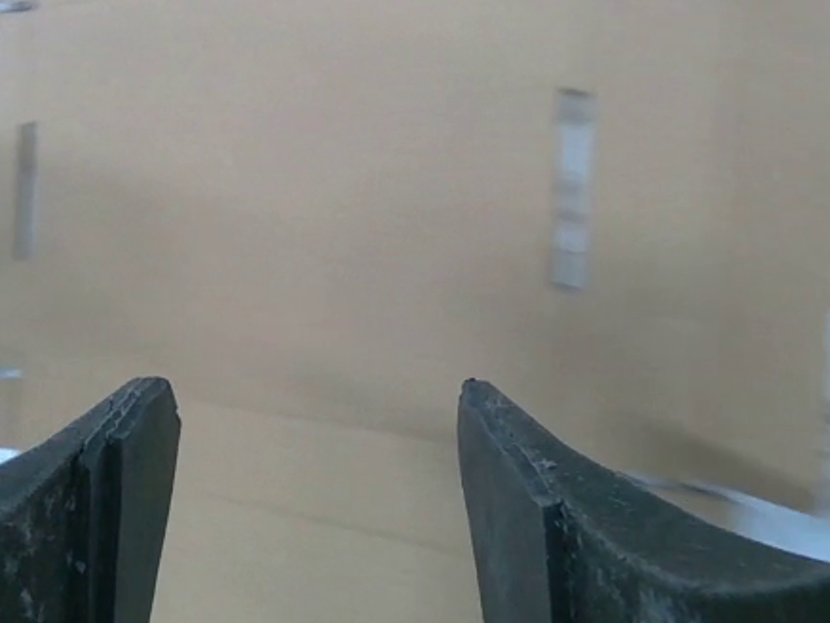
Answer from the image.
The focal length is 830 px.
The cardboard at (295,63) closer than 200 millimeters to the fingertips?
yes
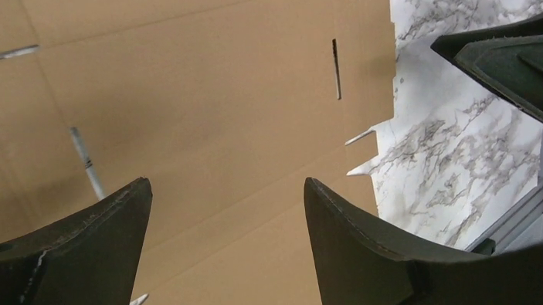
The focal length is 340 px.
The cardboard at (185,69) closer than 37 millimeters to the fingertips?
no
